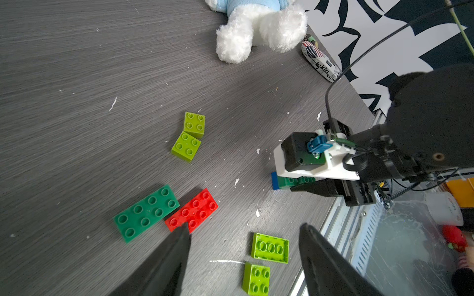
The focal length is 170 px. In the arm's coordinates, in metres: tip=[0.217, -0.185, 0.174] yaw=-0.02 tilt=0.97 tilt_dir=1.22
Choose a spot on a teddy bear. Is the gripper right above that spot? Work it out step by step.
Teddy bear: at (269, 23)
Going straight down, the gripper lands at: (194, 229)
Gap right in the picture: about 0.089 m
Gap up in the picture: about 0.335 m
Picture right, in the arm's axes = (cos(yaw), sin(yaw)) = (cos(-0.02), sin(-0.02)) = (1.000, -0.020)
Picture up, in the arm's axes = (-sin(yaw), cos(yaw)) = (0.020, 1.000)
Move = gap right * picture right + gap up * picture up = 0.089 * (1.000, -0.020) + 0.335 * (0.020, 1.000) = (0.096, 0.333) m
New position = tip + move = (0.217, -0.185) + (0.096, 0.333) = (0.313, 0.148) m
Length of the move = sqrt(0.096^2 + 0.333^2) = 0.347 m
Lined up (within 0.02 m)? 0.347 >= 0.02, so no
